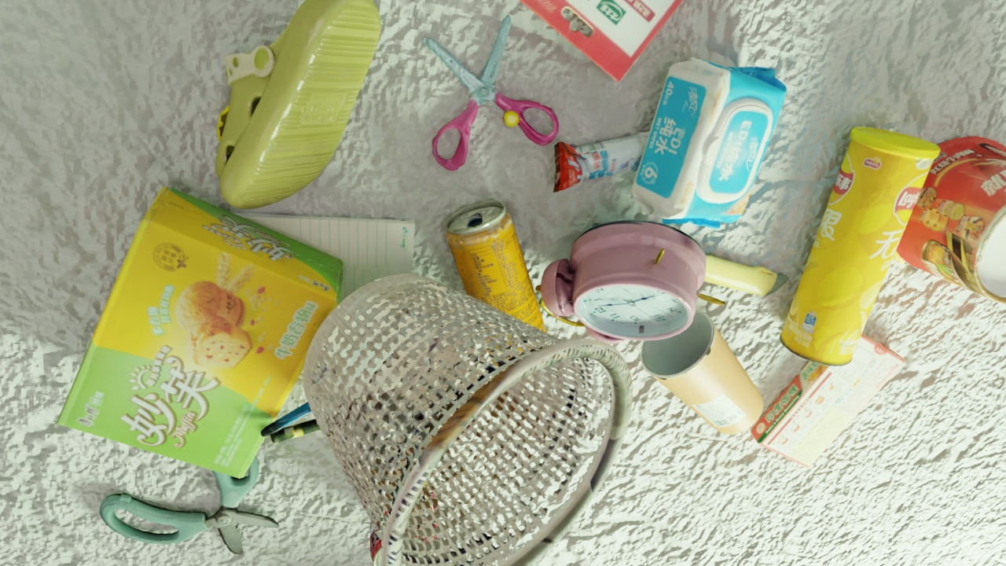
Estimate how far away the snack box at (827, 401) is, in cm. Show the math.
Opposite edges: (876, 342), (774, 452)
Actual span parallel to the image plane: about 15.8 cm
Span in the image = sqrt((876 - 774)^2 + (452 - 342)^2) = 150 px
Focal length: about 720 px
Depth = focal length * actual span / span in the image = 720 * 15.8 / 150 = 75.8 cm
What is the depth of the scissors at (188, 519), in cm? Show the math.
Opposite edges: (99, 515), (258, 474)
Actual span parallel to the image plane: about 16.2 cm
Span in the image = sqrt((258 - 99)^2 + (515 - 474)^2) = 164 px
Depth = focal length * actual span / span in the image = 720 * 16.2 / 164 = 71.1 cm
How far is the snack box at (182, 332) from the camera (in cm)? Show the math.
Opposite edges: (252, 220), (155, 453)
Actual span parallel to the image plane: about 21.0 cm
Span in the image = sqrt((252 - 155)^2 + (453 - 220)^2) = 252 px
Depth = focal length * actual span / span in the image = 720 * 21.0 / 252 = 60.0 cm
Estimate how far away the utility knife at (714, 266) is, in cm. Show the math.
Opposite edges: (614, 222), (774, 290)
Actual span parallel to the image plane: about 16.3 cm
Span in the image = sqrt((774 - 614)^2 + (290 - 222)^2) = 174 px
Depth = focal length * actual span / span in the image = 720 * 16.3 / 174 = 67.4 cm
